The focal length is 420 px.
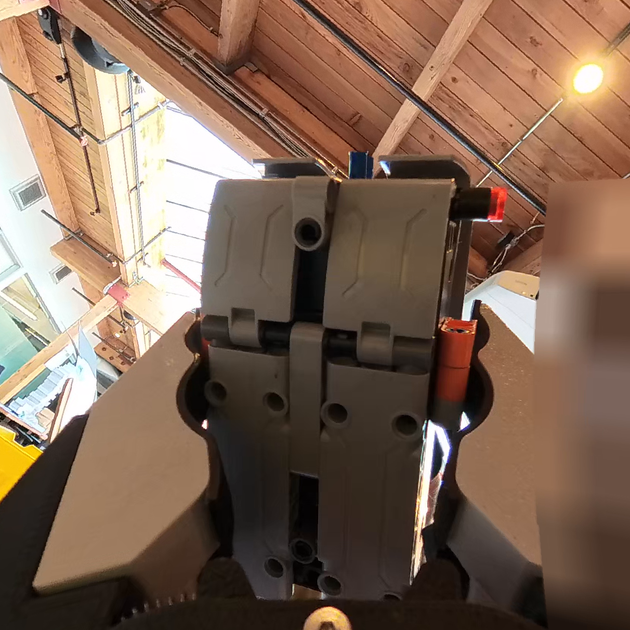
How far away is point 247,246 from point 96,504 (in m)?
0.060

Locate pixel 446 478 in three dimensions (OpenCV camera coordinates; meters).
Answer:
(0.024, 0.029, 0.071)

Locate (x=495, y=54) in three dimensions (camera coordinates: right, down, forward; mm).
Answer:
(980, -1376, 2287)

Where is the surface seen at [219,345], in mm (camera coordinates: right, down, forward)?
(-23, 9, 107)

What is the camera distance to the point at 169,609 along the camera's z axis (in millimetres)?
51

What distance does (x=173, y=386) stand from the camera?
97 mm

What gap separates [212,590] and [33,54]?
598.9 centimetres

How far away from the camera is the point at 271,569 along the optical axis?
0.112m

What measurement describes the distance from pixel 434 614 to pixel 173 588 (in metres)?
0.043

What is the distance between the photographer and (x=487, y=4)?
1989 mm

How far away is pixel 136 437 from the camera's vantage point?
0.083m

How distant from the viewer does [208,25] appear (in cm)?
322.0

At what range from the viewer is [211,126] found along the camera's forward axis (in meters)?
3.066

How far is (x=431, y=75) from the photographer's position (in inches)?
89.27

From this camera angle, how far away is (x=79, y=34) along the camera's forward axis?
3197mm
